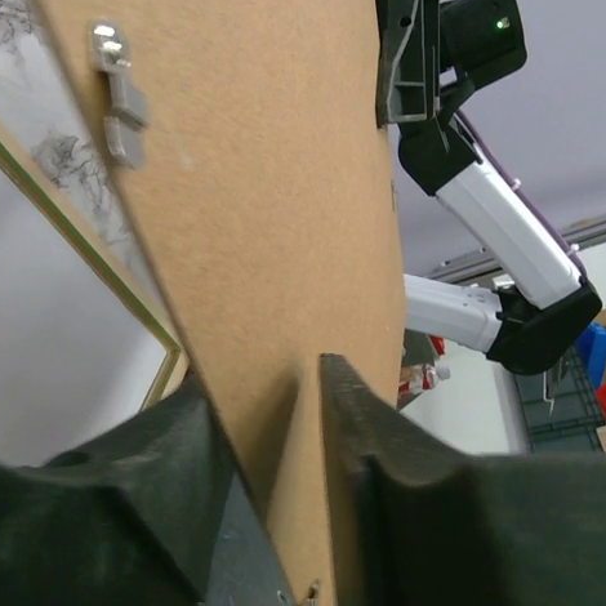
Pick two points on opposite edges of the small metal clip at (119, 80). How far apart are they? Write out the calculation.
True span ≈ 2.1 cm
Opposite edges: (110, 22), (134, 168)
Apparent span = sqrt((134 - 110)^2 + (168 - 22)^2) = 148 px
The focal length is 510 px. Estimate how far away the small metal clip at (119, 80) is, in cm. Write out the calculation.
Depth = focal length * true span / apparent span = 510 * 2.1 / 148 = 7.2 cm
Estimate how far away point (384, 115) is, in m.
0.311
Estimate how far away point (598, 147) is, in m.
0.743
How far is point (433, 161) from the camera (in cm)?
46.2
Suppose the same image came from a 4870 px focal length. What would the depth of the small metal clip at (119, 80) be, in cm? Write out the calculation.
Depth = focal length * true span / apparent span = 4870 * 2.1 / 148 = 69.1 cm
